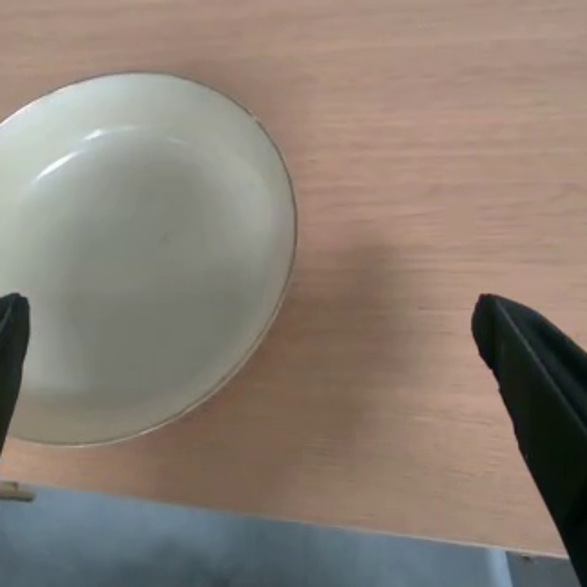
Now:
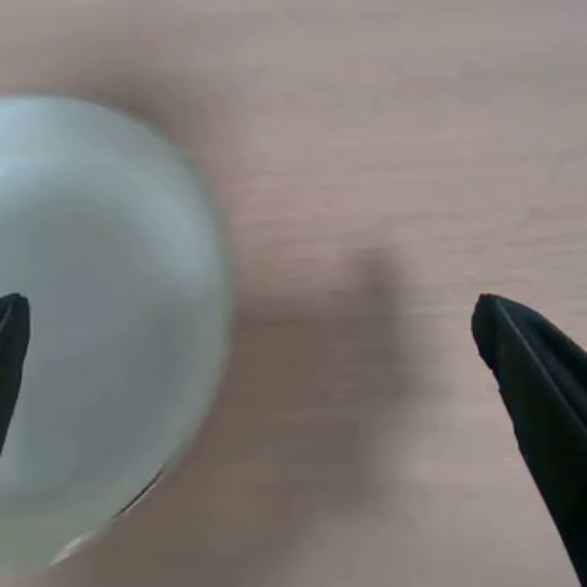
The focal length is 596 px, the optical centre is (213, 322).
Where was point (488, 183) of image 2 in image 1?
[526, 164]
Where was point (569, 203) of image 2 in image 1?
out of view
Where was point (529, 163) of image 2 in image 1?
[567, 148]
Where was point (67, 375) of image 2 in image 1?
[153, 303]
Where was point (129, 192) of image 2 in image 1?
[213, 158]
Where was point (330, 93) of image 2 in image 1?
[394, 80]
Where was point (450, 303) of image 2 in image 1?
[480, 263]
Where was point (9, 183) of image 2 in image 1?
[115, 147]
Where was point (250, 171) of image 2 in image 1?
[318, 144]
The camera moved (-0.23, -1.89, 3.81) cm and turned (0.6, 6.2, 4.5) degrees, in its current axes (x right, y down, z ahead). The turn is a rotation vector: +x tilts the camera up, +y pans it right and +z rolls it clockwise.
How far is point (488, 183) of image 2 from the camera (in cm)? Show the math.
Match in image 1: (526, 164)
Lens distortion: small
Without the rotation = (526, 164) rotated by (-0.6, -6.2, -4.5) degrees = (435, 158)
Shift in x = 435 − 488 = -53 px
Pixels from centre = 435 − 213 = 222 px
Depth = (focal length × move right − pixels from centre × move ahead) / shift = (596 × (-0.23) − 222 × 3.81) / (-53) = (-137.08 − 845.82) / (-53) = -982.9 / (-53) = 18.5 cm
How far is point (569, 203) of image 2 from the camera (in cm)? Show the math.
Match in image 1: out of view, so can't triangulate
Depth by eye ≈ 18.5 cm
